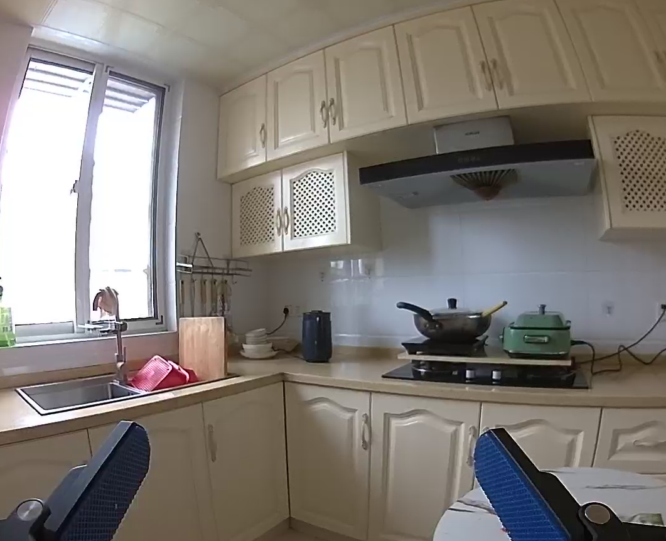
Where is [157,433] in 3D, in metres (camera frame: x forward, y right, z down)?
(1.164, -0.572, 0.520)

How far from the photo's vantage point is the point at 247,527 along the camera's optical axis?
145.1cm

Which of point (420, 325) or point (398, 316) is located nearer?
point (420, 325)

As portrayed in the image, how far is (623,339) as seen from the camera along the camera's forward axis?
1.524 meters

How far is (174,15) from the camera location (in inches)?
64.29

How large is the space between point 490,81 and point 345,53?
80.2cm

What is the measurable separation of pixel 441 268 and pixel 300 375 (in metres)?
0.896

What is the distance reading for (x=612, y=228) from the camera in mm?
1342

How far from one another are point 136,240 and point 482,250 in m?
1.764

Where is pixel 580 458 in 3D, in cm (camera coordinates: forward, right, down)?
(111.2, 87.0, 61.8)

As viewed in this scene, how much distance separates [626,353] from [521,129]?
112.2cm

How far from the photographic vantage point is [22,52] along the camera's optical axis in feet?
4.206

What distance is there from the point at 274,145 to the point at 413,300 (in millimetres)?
1111

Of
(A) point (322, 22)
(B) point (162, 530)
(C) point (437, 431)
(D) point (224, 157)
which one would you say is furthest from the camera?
(D) point (224, 157)

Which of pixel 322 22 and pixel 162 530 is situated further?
pixel 322 22

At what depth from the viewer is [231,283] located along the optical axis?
2293 millimetres

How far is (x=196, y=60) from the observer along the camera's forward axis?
2050 millimetres

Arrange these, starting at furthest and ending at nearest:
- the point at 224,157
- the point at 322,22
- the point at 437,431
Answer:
the point at 224,157, the point at 322,22, the point at 437,431

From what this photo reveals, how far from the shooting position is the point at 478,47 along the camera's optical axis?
1572 mm

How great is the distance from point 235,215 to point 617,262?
6.870 feet

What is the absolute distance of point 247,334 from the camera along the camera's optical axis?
2140mm

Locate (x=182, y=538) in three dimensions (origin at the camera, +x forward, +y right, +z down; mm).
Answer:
(1163, -541, 950)

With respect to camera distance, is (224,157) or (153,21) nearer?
(153,21)
